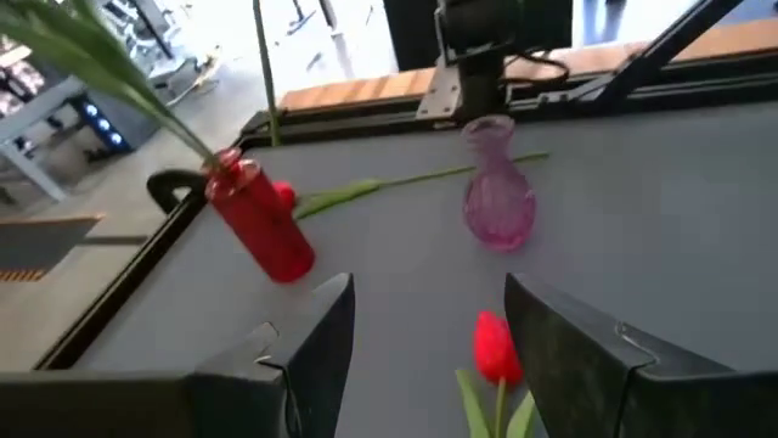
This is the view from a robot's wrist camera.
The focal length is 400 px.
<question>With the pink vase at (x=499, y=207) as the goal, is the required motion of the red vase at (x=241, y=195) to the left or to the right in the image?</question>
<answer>right</answer>
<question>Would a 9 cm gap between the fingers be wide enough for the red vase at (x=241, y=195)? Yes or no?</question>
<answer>yes</answer>
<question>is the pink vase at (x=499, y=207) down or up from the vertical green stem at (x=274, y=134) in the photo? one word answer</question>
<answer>down</answer>
